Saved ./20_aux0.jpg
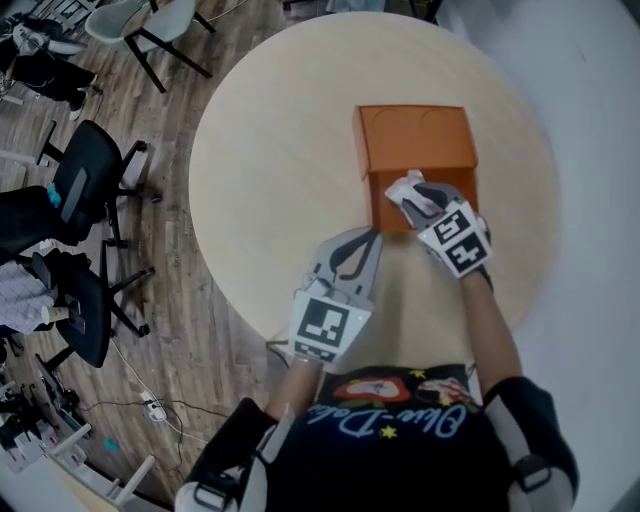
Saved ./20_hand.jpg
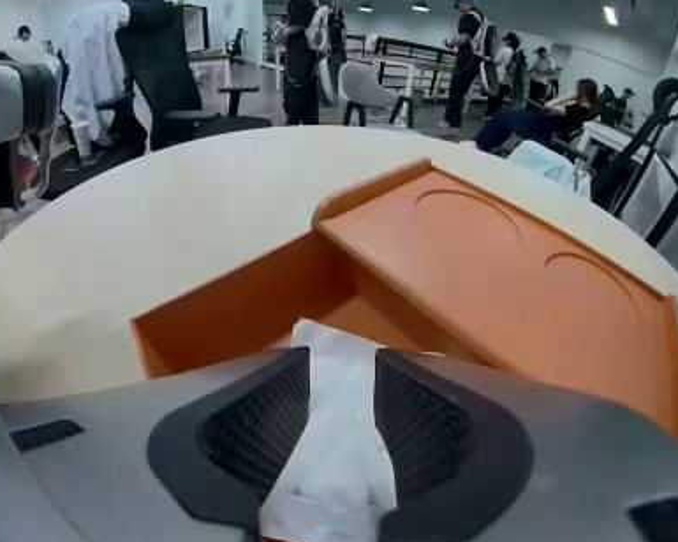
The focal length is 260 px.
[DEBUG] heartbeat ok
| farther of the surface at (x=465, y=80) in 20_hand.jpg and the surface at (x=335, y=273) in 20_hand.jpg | The surface at (x=465, y=80) in 20_hand.jpg |
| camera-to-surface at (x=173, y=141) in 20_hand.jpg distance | 102.4 centimetres |
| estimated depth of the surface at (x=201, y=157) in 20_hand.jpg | 37.7 centimetres |
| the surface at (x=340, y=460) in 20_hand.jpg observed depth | 13.9 centimetres |
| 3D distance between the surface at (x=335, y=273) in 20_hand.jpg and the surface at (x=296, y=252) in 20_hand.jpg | 4.3 centimetres |
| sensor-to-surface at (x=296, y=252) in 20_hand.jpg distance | 16.8 centimetres |
